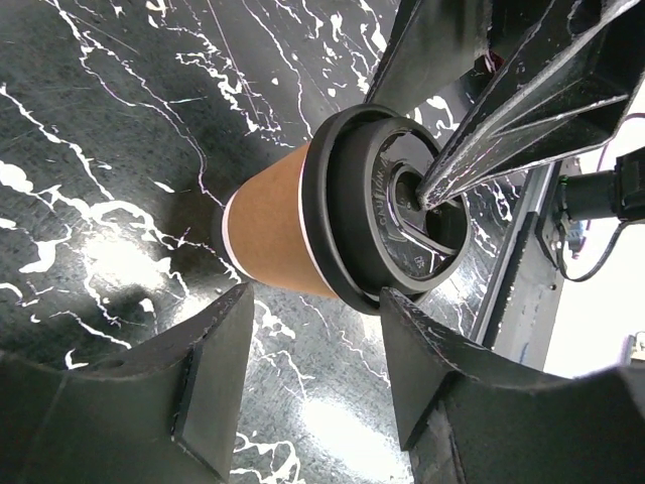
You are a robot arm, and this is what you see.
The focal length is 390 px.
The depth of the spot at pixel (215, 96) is 221 mm.
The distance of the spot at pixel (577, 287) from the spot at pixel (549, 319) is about 122 mm.
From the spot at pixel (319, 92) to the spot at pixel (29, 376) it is 264 mm.
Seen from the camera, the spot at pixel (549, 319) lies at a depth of 497 mm.
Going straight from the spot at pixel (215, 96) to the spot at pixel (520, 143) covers 160 mm.
